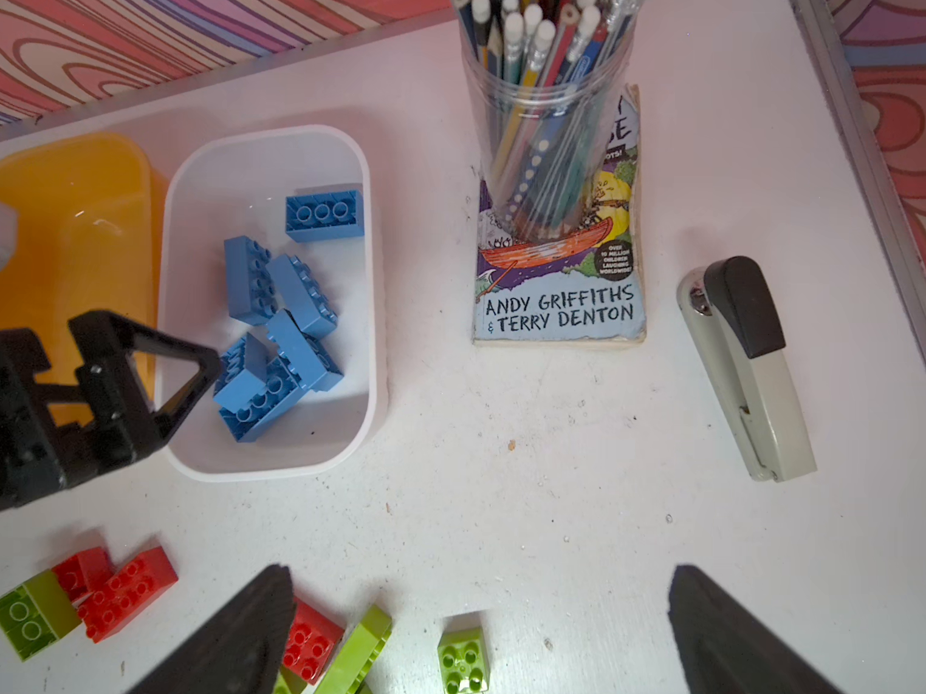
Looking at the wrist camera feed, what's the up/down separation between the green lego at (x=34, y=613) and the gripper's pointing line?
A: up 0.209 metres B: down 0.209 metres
B

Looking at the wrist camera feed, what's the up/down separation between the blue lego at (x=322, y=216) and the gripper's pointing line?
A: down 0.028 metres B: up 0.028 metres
B

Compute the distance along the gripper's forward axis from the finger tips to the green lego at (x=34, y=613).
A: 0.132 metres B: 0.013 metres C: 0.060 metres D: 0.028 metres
A

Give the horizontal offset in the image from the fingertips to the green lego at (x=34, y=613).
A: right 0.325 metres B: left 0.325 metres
B

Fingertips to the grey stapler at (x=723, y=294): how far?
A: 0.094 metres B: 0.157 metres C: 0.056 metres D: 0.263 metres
D

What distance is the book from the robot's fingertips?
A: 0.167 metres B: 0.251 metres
B

